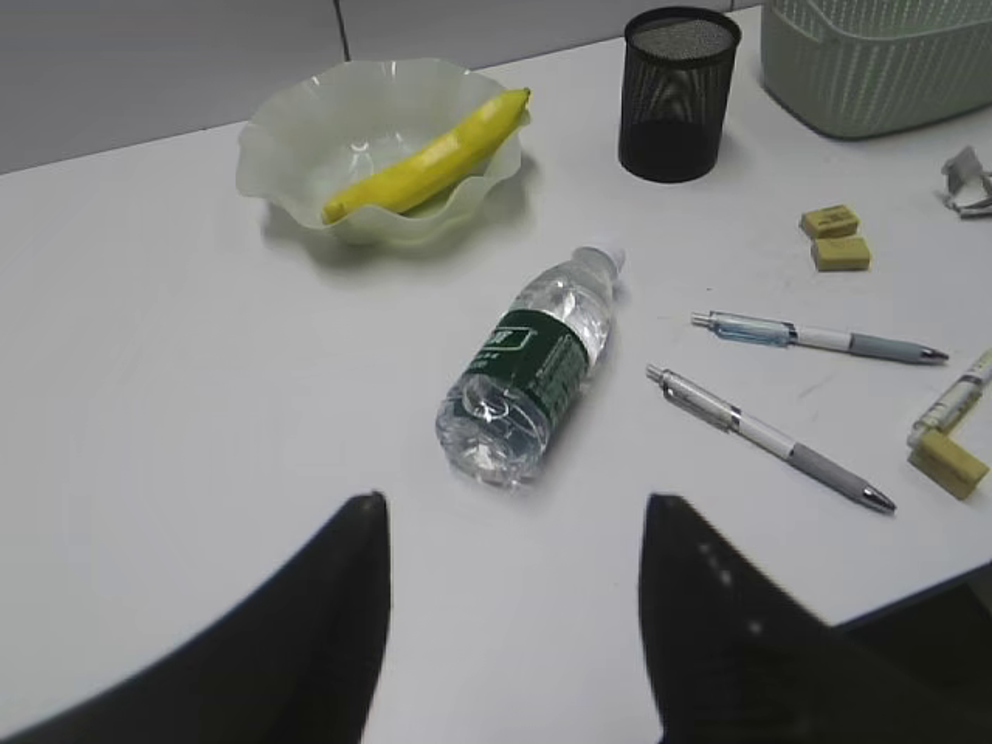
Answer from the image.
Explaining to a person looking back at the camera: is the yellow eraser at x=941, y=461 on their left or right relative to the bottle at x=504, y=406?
left
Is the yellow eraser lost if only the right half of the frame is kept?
no
